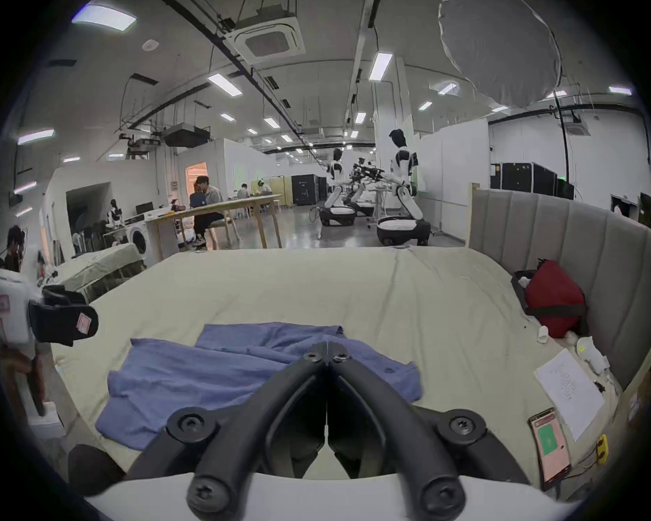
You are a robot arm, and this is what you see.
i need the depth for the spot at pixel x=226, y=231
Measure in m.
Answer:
About 2.91 m
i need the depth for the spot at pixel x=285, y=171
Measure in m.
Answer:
About 7.59 m
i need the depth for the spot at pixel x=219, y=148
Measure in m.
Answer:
About 5.64 m
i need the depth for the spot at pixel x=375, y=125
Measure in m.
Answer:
About 4.98 m
